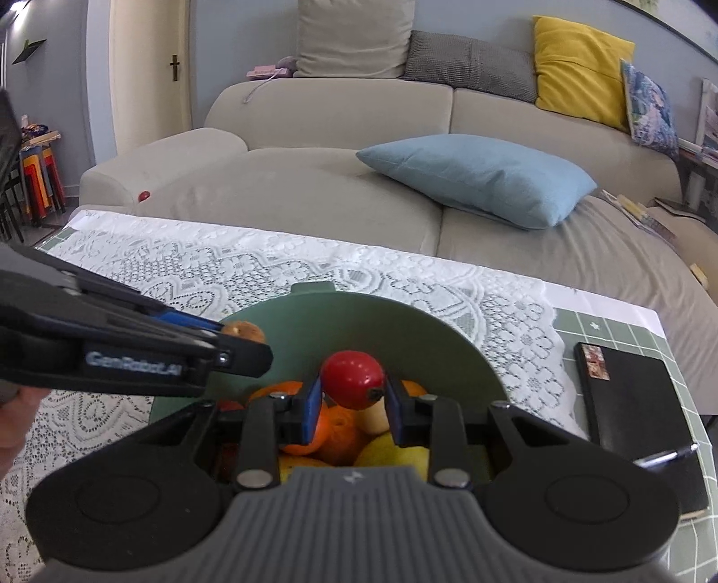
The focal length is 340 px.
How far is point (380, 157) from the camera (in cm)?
67.3
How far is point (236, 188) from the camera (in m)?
0.684
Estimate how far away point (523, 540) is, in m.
0.036
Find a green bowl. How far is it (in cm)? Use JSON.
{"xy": [313, 322], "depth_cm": 24.5}
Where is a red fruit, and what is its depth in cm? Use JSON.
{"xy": [352, 377], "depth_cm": 14.0}
